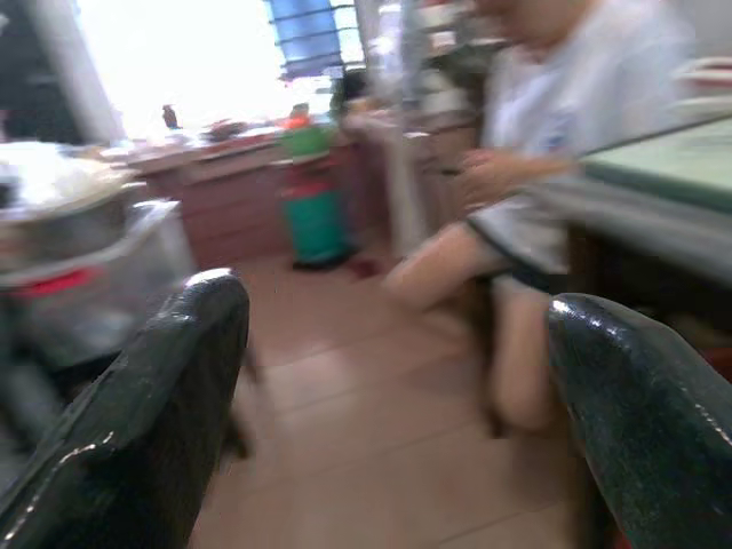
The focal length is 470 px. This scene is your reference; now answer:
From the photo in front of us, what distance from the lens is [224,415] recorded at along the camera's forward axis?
0.273 ft

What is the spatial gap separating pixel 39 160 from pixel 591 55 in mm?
1093

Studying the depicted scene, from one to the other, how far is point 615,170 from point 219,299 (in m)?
0.531

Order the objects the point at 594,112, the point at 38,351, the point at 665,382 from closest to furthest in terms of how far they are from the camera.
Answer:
1. the point at 665,382
2. the point at 594,112
3. the point at 38,351

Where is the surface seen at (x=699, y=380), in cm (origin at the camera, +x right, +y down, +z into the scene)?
(4.6, 1.5, 6.4)

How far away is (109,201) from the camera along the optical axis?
1013 mm

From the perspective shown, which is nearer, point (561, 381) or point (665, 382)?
point (665, 382)

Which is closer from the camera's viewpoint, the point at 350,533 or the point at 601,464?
the point at 601,464

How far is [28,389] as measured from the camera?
916 millimetres

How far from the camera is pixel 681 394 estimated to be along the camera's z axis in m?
0.064

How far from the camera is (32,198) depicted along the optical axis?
915 mm

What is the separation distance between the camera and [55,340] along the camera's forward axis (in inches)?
37.73

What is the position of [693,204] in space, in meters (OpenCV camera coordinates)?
(0.295, -0.064, 0.417)

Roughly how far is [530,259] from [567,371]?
2.445 feet

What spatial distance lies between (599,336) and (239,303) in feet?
0.223

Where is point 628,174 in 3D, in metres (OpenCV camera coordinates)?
(0.275, -0.106, 0.487)

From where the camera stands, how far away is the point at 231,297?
0.294ft

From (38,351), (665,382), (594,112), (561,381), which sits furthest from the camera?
(38,351)

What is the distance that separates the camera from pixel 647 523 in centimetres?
6.6

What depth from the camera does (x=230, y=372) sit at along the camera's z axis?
0.282ft

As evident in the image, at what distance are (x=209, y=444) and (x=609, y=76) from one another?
87.8 cm

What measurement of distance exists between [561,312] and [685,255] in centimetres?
33.7

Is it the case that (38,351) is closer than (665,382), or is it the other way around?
(665,382)
